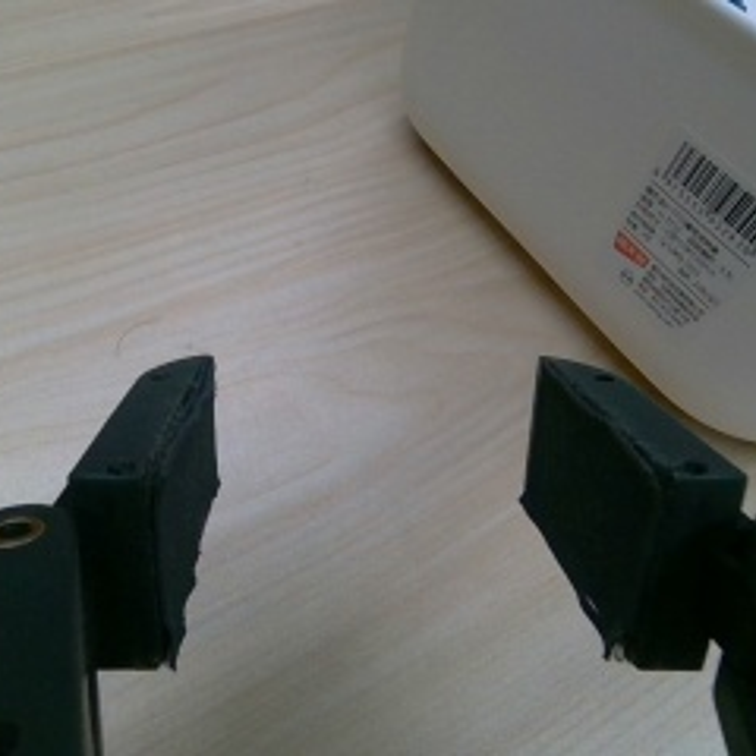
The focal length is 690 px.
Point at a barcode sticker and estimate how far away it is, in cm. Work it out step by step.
Pixel: (694, 234)
Edges: (640, 195), (741, 281)
Apparent span = √((741 - 640)² + (281 - 195)²) = 133 px
Real span ≈ 2.7 cm
Depth = focal length · real span / apparent span = 690 · 2.7 / 133 = 14.0 cm
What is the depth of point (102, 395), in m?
0.16
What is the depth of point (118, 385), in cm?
16.5
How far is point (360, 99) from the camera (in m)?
0.24
